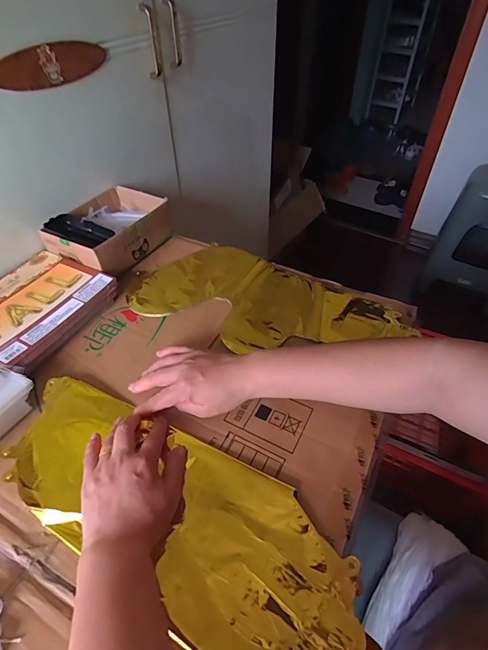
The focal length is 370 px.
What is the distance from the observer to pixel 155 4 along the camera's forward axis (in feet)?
2.134

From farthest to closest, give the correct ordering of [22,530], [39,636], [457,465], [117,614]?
[457,465] → [22,530] → [39,636] → [117,614]

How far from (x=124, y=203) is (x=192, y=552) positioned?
61.2cm

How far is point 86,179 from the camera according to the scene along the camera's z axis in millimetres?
841

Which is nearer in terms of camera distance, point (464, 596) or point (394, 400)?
point (394, 400)

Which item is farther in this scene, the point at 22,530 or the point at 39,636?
the point at 22,530

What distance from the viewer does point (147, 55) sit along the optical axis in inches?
26.40

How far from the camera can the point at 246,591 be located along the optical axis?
1.063ft

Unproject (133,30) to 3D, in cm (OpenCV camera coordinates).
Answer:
(-19.2, -51.1, 64.7)

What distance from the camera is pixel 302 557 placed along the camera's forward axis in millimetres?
341

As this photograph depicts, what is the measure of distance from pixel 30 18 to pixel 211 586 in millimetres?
860

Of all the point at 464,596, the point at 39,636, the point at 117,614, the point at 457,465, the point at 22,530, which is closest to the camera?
the point at 117,614

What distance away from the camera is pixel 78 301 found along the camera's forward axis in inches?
21.51

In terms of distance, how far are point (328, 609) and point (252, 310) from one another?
378 millimetres

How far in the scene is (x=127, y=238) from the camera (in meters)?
0.622

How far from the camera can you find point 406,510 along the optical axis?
2.445 ft

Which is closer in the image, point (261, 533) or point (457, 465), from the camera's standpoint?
point (261, 533)

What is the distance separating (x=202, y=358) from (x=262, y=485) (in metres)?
0.154

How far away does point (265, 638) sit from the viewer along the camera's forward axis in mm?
301

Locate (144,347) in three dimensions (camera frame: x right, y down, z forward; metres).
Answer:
(-0.142, 0.033, 0.527)

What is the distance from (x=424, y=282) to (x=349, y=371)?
180.4 cm

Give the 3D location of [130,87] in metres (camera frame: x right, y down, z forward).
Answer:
(-0.221, -0.462, 0.725)

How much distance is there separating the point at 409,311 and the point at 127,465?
468mm
